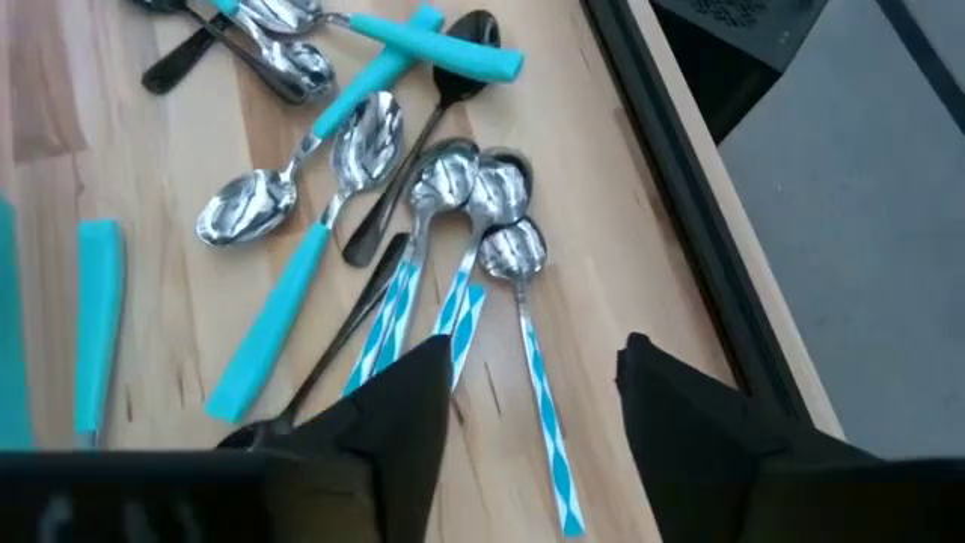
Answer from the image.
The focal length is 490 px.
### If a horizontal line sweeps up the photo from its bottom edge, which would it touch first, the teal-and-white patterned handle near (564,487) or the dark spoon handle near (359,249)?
The teal-and-white patterned handle

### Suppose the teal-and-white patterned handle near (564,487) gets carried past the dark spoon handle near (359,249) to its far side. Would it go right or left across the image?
Left

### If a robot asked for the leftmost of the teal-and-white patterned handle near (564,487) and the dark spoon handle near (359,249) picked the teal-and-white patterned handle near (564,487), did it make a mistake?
Yes

